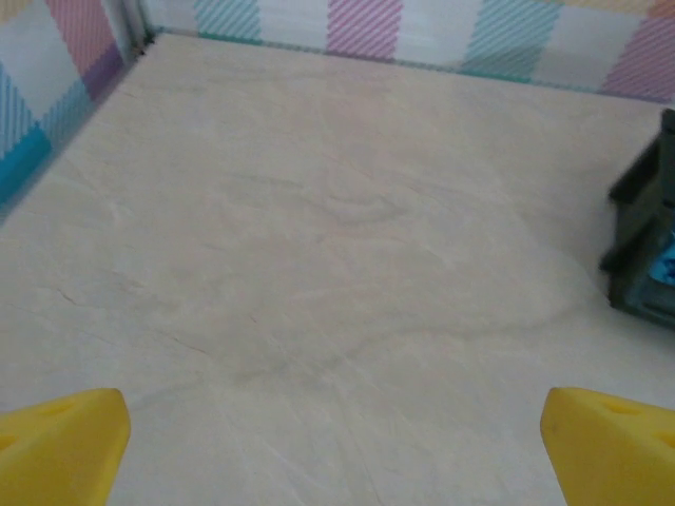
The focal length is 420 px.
**Question:** Check which of the black bin at pixel (x=643, y=233) and the plaid wall at pixel (x=401, y=25) is farther from the camera. Answer in a sentence.
**Answer:** The plaid wall is the more distant one.

**Question:** Please report the distance between the lens and the point at (x=630, y=192). Report lengths in cm. Tell me briefly.
**Answer:** Close to 36.9 cm.

**Question:** For this image, determine the depth of the point at (x=180, y=19). Report lengths in cm. Tell me briefly.
**Answer:** Depth: 53.7 cm.

**Question:** distance camera the point at (x=65, y=24)
Report lengths in cm. Tell me briefly.
**Answer:** Approximately 44.5 cm.

